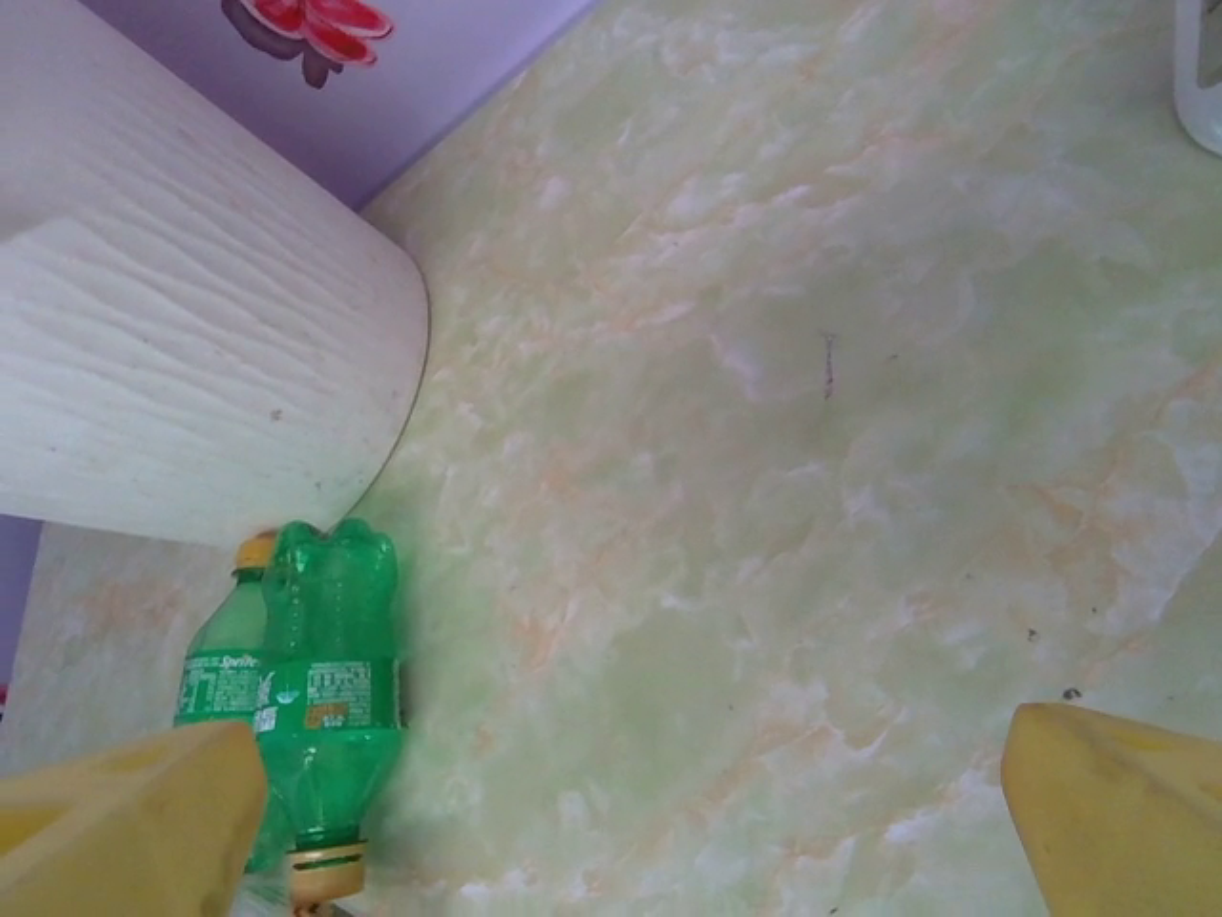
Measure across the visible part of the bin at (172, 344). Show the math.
Actual size: about 22.5 cm
Opposite edges: (214, 107), (214, 545)
Size in the image = 545 - 107 = 438 px
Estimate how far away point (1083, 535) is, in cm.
21.6
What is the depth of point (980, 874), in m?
0.20
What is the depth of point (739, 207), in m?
0.33
